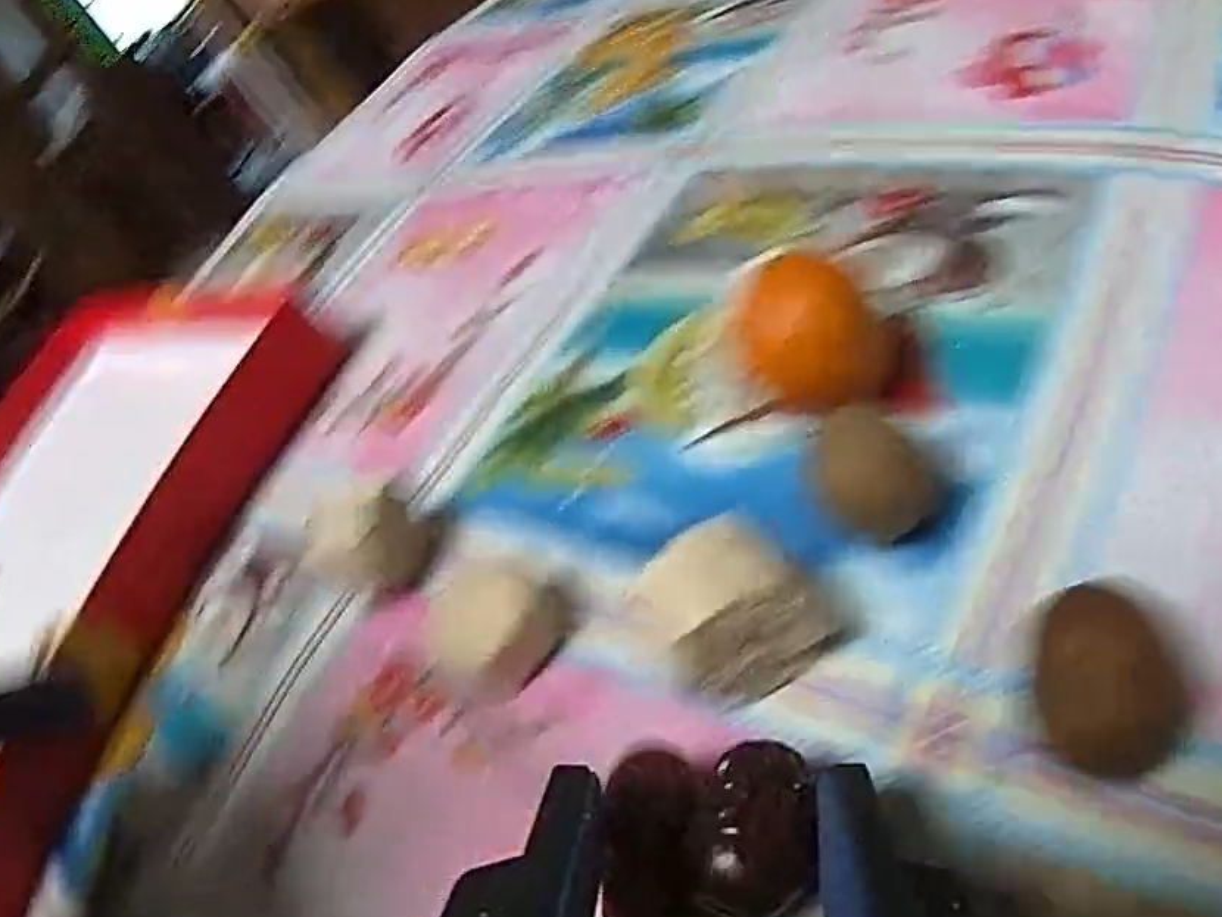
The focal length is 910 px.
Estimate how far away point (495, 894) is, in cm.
9.2
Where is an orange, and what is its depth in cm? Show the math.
Pixel: (806, 330)
Opposite edges: (754, 377), (863, 296)
Size in the image = √((863 − 754)² + (377 − 296)²) = 136 px
True size ≈ 2.5 cm
Depth = focal length × true size / size in the image = 910 × 2.5 / 136 = 16.7 cm
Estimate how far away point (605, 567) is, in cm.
17.9
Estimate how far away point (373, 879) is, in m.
0.159
